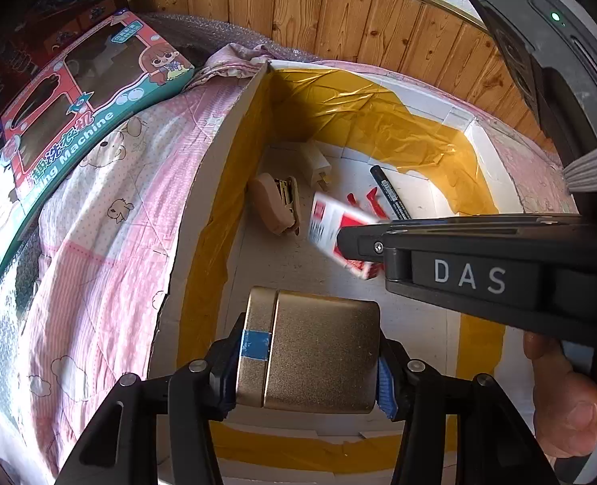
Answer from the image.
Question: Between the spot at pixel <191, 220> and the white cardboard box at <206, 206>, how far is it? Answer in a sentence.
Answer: The straight-line distance between the white cardboard box at <206, 206> and the spot at pixel <191, 220> is 0.9 in.

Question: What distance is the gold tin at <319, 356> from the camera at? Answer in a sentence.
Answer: In camera coordinates, the gold tin at <319, 356> has a depth of 3.2 in.

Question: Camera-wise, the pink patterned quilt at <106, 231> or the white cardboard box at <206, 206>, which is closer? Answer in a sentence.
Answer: Of the white cardboard box at <206, 206> and the pink patterned quilt at <106, 231>, the one nearer the lens is the white cardboard box.

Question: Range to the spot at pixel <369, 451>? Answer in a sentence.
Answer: Measured from the camera, the spot at pixel <369, 451> is 4.7 in away.

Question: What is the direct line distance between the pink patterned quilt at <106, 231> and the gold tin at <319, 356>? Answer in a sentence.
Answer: The direct distance between the pink patterned quilt at <106, 231> and the gold tin at <319, 356> works out to 10.8 in.

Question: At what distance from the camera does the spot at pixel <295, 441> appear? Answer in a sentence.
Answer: The depth of the spot at pixel <295, 441> is 5.4 in.

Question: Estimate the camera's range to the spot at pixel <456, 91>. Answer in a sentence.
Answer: The estimated depth of the spot at pixel <456, 91> from the camera is 16.0 in.

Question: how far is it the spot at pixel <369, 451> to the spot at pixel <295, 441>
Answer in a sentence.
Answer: The spot at pixel <295, 441> lies at a distance from the spot at pixel <369, 451> of about 2.1 in.

